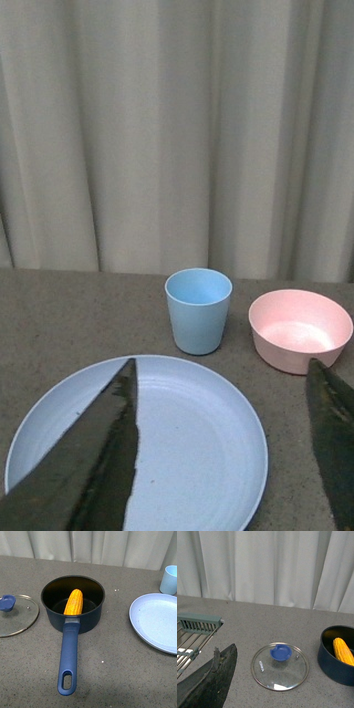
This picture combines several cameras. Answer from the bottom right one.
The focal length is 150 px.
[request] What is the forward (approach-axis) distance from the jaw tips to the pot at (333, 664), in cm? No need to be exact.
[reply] About 19 cm.
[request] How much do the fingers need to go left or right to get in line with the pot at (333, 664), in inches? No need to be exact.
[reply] About 5 in to the right.
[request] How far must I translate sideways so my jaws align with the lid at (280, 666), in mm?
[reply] About 20 mm to the left, I think.
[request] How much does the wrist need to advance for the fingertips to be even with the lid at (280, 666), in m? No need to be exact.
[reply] Something like 0.23 m.
